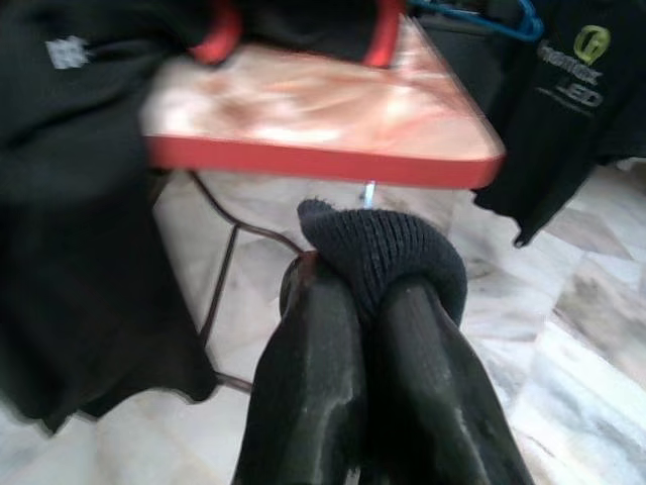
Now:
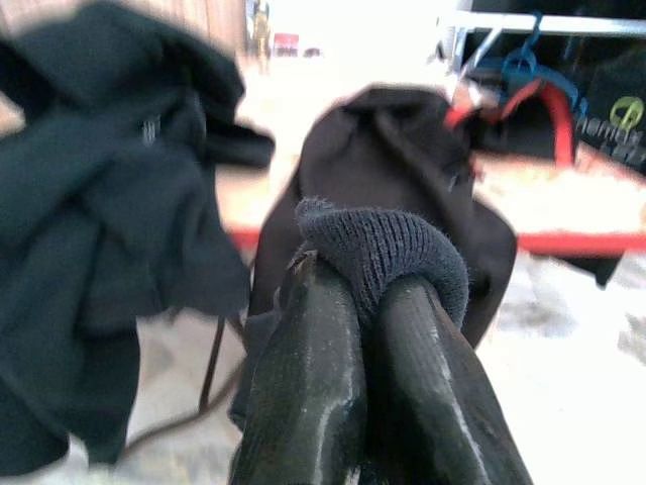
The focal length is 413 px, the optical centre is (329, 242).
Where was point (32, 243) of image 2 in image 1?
out of view
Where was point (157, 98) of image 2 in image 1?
out of view
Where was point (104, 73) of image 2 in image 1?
out of view
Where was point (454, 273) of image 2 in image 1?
on the gripper
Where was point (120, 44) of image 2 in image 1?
out of view
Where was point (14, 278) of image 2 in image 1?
out of view
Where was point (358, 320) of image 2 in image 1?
on the gripper
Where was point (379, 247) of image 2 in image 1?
moved
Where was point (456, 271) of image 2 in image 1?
on the gripper
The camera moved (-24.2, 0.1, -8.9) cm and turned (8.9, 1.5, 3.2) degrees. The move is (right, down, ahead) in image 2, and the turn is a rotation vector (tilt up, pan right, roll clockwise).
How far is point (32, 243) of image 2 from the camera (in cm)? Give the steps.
Match in image 1: out of view, so can't triangulate
Depth by eye ≈ 23.0 cm
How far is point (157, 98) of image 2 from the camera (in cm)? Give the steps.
Match in image 1: out of view, so can't triangulate
Depth by eye ≈ 31.7 cm
